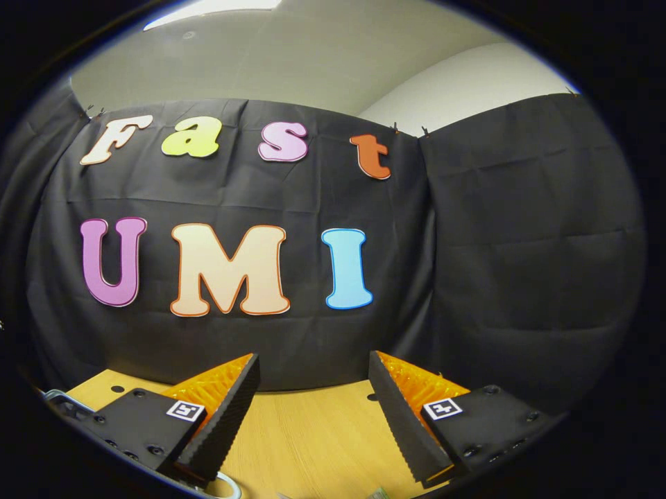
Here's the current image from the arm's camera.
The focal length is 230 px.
<question>Say whether the spot at column 342, row 327 is located less than 1m from the camera that shot this. True or false?</question>
<answer>True</answer>
<question>Estimate the distance that separates the spot at column 342, row 327 and the spot at column 312, row 417.</question>
<answer>Just about 0.349m.</answer>
<question>i need the depth for the spot at column 240, row 294</question>
<answer>Approximately 0.572m.</answer>
